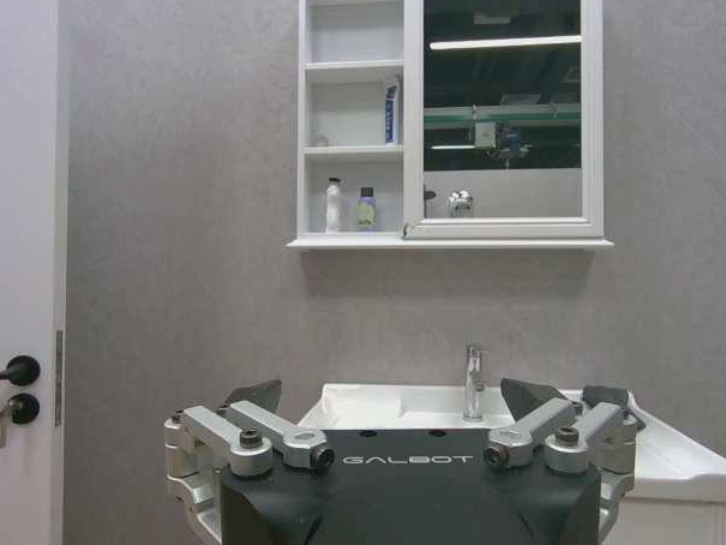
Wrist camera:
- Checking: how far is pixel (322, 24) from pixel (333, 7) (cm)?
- 1.5 centimetres
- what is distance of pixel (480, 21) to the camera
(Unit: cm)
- 32.0 centimetres
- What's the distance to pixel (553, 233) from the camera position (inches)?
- 12.4 inches
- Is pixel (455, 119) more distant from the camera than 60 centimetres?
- no
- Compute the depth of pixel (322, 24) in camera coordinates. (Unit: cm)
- 34.5 centimetres
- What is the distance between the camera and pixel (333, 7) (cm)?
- 34.6 centimetres
